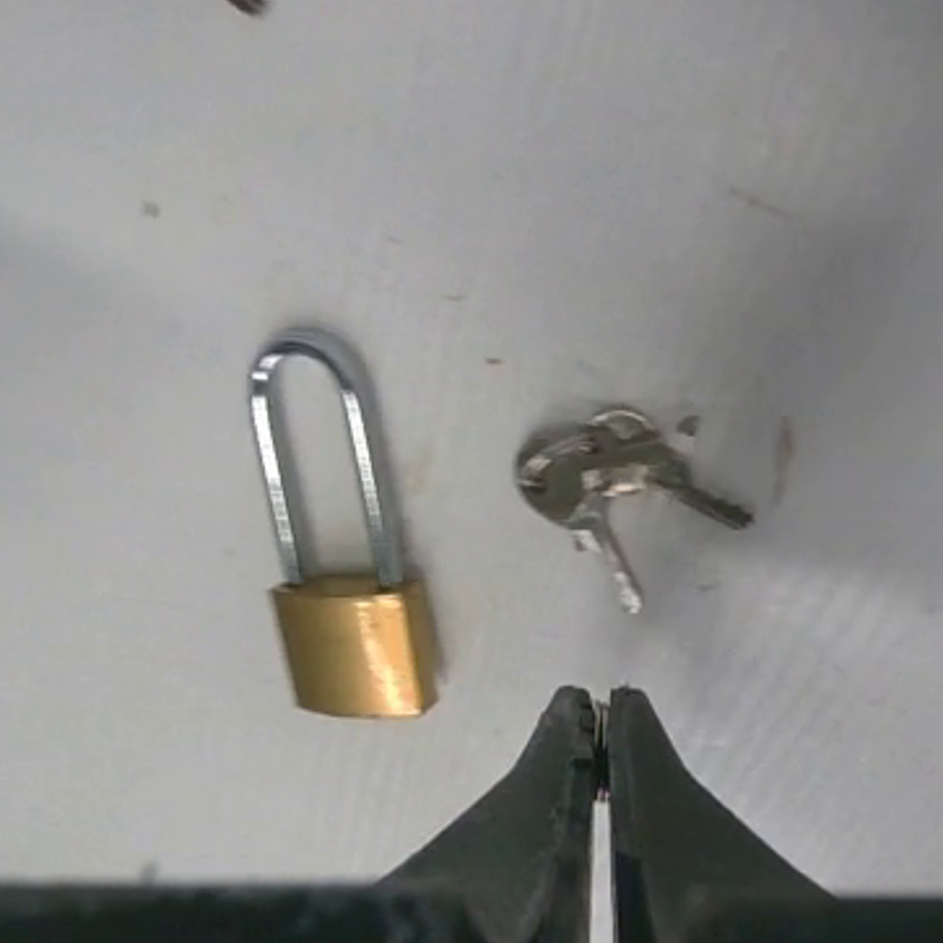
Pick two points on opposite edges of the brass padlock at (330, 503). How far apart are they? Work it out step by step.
True size ~ 7.3 cm
Edge pixels: (296, 332), (373, 714)
Apparent size = sqrt((373 - 296)**2 + (714 - 332)**2) = 390 px
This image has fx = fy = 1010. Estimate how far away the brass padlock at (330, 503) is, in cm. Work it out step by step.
Depth = focal length * true size / apparent size = 1010 * 7.3 / 390 = 18.9 cm
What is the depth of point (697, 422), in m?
0.168
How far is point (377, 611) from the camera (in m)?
0.189
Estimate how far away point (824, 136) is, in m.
0.144
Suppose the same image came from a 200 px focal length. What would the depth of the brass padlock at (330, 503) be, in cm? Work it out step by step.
Depth = focal length * true size / apparent size = 200 * 7.3 / 390 = 3.7 cm
